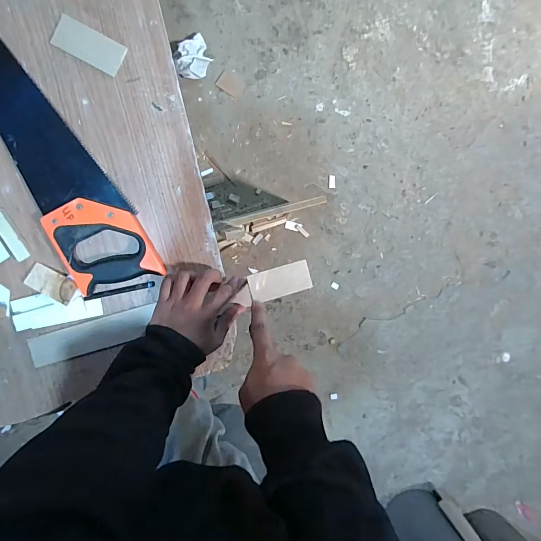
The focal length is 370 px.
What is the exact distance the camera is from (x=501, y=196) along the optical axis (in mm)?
1436

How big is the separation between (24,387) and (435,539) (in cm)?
144.0

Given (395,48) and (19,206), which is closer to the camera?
(19,206)

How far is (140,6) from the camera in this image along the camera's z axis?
0.455 meters

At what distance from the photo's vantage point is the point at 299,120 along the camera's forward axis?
4.170ft

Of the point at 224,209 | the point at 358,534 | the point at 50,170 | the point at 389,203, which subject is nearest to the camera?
the point at 358,534

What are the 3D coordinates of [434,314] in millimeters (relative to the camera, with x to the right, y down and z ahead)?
(568, 148, 1443)

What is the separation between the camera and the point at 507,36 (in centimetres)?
138.2

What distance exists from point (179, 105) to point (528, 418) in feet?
5.520

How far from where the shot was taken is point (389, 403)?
1460mm

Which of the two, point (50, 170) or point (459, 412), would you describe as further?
point (459, 412)

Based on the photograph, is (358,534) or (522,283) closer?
(358,534)

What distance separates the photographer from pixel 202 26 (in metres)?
1.153

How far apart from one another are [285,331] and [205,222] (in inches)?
35.67

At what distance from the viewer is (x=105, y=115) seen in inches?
18.49

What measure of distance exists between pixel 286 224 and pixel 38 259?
908mm

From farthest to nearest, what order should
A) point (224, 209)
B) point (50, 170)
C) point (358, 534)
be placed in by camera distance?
1. point (224, 209)
2. point (50, 170)
3. point (358, 534)

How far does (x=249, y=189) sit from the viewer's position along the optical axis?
1259 millimetres

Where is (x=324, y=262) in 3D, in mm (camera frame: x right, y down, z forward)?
(177, -39, 1358)

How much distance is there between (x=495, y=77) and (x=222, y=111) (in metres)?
0.980

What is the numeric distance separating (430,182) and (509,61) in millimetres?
515

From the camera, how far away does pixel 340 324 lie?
1394 millimetres

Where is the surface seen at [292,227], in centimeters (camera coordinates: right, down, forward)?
(6.5, -15.8, 130.0)
